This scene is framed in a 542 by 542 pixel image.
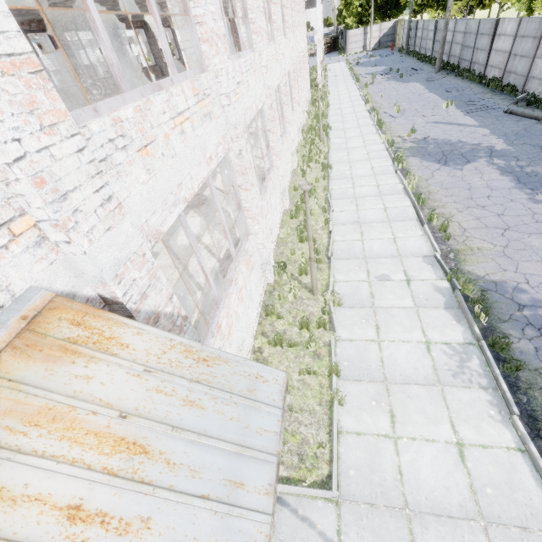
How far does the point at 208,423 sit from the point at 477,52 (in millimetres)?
33836

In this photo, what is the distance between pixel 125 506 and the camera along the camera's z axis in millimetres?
1332

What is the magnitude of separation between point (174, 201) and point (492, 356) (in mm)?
6725

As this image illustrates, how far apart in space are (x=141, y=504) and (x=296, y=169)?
15089 mm

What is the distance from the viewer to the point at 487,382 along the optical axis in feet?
17.2

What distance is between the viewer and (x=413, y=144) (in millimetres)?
14594

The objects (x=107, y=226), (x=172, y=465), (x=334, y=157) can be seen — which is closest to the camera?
(x=172, y=465)

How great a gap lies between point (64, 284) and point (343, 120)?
22377 millimetres

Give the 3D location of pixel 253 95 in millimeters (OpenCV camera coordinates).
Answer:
(-481, -4868, 7508)

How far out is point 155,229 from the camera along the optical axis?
10.4 ft

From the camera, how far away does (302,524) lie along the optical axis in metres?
4.19

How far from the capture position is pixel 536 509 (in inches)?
153

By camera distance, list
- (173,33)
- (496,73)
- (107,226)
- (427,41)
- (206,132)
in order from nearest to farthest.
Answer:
(107,226) < (206,132) < (496,73) < (173,33) < (427,41)

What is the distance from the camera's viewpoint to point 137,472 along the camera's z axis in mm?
1430

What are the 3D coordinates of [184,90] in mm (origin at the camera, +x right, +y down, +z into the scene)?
(-1249, -2601, 3898)

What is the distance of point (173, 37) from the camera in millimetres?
22609

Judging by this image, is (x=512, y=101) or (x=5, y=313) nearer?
(x=5, y=313)

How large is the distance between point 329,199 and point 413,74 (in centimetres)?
2746

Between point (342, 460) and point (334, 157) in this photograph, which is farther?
point (334, 157)

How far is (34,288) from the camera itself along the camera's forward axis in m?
1.85

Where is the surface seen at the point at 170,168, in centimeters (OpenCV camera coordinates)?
(-130, -133, 351)

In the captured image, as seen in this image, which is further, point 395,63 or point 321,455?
point 395,63

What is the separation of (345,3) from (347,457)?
92.3 m
